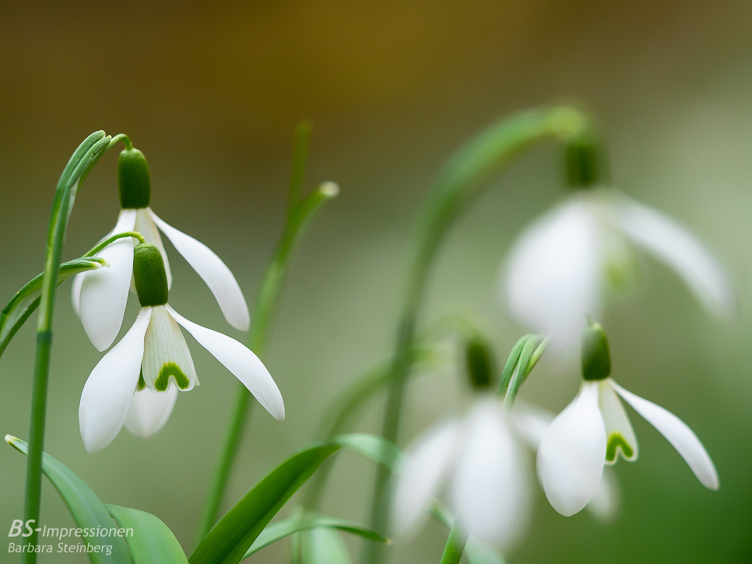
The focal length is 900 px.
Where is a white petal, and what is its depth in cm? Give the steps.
Position in the image: (555, 273)
Edge pixels: (551, 346), (571, 200)
Size in pixels = √((571 − 551)² + (346 − 200)²) = 147 px
Physical size ≈ 2.0 cm
Distance from the camera = focal length × physical size / size in pixels = 900 × 2.0 / 147 = 12.2 cm
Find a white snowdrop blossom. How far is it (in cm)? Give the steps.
Position in the image: (598, 262)
Edge pixels: (501, 276), (706, 249)
Size in pixels = √((706 − 501)² + (276 − 249)²) = 207 px
Physical size ≈ 2.9 cm
Distance from the camera = focal length × physical size / size in pixels = 900 × 2.9 / 207 = 12.6 cm
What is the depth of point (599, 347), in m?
0.087
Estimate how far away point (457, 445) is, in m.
0.111
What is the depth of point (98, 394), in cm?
7.9
